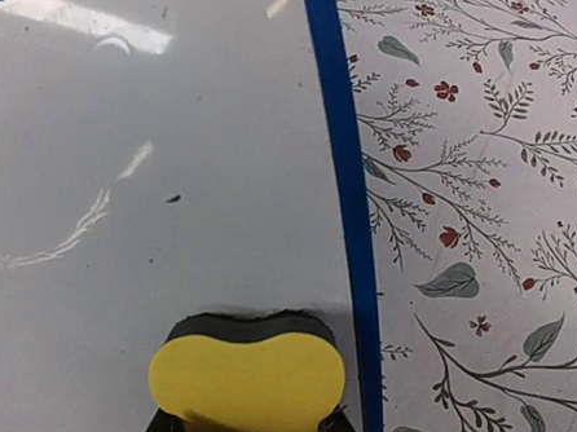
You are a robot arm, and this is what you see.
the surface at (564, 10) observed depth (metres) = 0.305
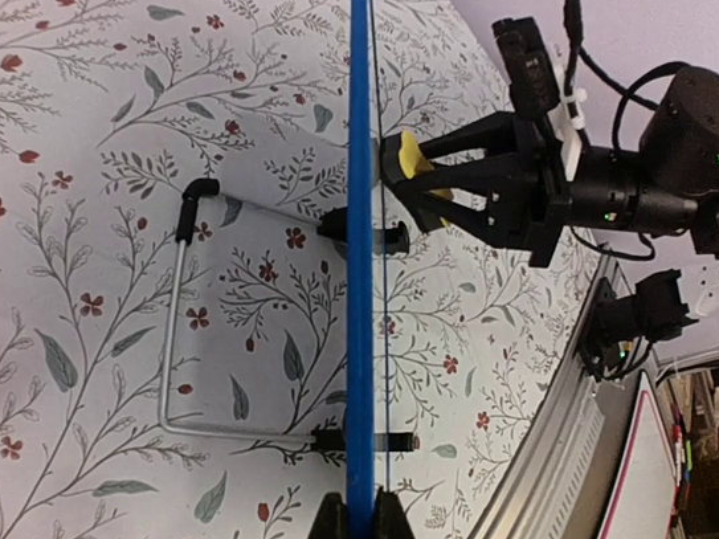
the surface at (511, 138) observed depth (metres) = 0.274
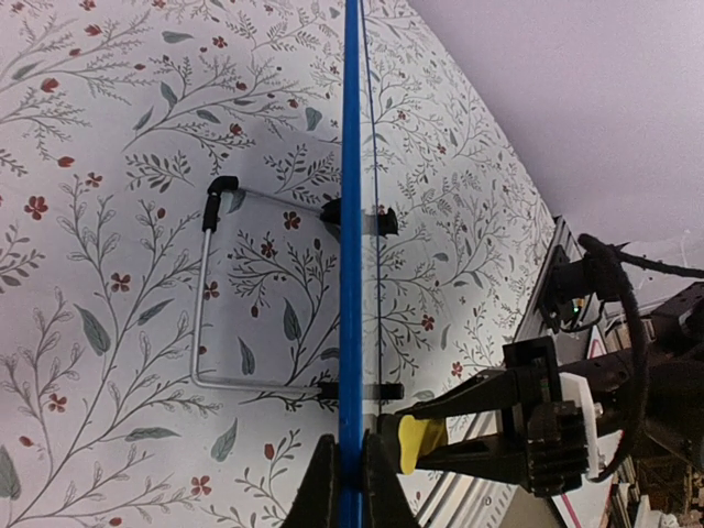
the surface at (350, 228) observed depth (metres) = 0.102
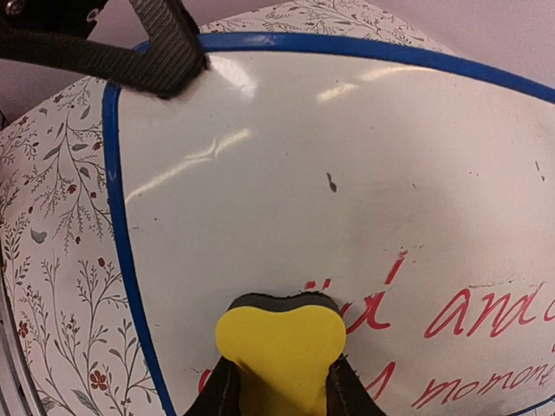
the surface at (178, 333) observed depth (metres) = 0.103
